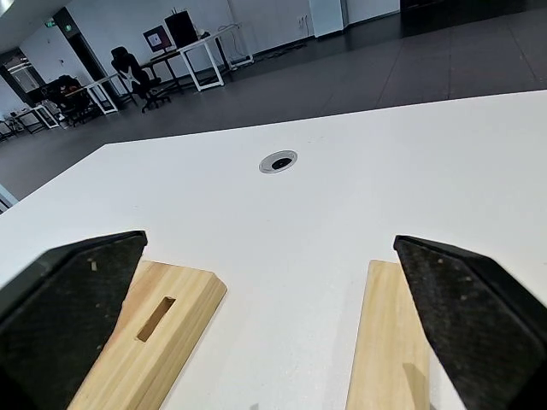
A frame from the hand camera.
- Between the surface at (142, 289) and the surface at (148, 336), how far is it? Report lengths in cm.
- 4.4 centimetres
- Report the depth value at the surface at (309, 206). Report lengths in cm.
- 28.4 centimetres
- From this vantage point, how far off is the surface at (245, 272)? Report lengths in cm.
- 24.2 centimetres
